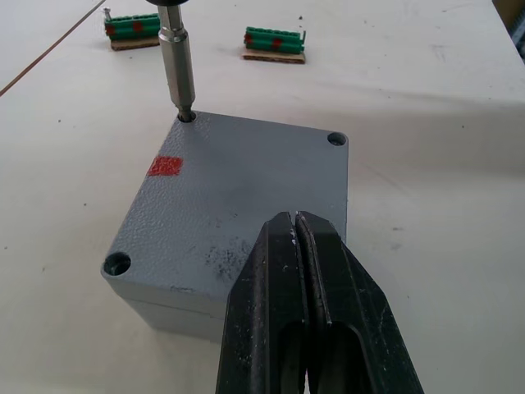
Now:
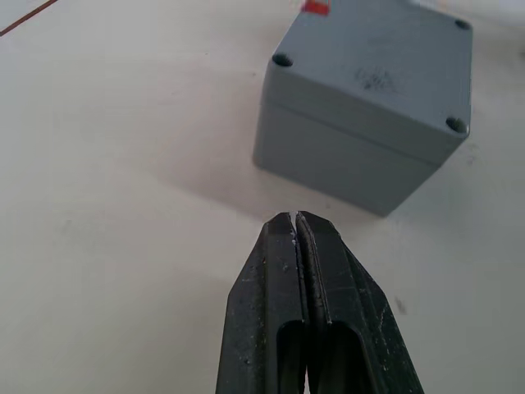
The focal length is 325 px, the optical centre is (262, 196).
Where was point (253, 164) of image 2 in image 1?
[149, 327]
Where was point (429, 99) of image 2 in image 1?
hidden
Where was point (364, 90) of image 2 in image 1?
[216, 280]
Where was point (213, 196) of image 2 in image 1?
[102, 388]
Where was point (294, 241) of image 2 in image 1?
on the gripper
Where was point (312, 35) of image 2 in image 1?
[157, 211]
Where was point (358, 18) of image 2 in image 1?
[215, 166]
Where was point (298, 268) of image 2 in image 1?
on the gripper
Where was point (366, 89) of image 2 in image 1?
[218, 278]
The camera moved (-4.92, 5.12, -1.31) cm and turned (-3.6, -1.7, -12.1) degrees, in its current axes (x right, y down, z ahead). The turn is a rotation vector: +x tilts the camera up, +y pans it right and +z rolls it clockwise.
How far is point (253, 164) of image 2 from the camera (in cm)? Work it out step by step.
Same point in image 1: (149, 327)
Lens distortion: small
Corrected for the turn = (149, 327) rotated by (3.6, 1.7, 12.1) degrees = (140, 278)
Disparity in y = 278 - 164 = 114 px
Pixels from centre = 278 - 196 = 82 px
Depth = (focal length · move down - pixels from centre · move ahead) / disparity = (325 · 5.12 - 82 · (-1.31)) / 114 = (1664 - (-107.42)) / 114 = 1771.42 / 114 = 15.5 cm
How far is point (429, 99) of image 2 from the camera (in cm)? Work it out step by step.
Same point in image 1: hidden, so can't triangulate
Estimated depth ≈ 11.1 cm
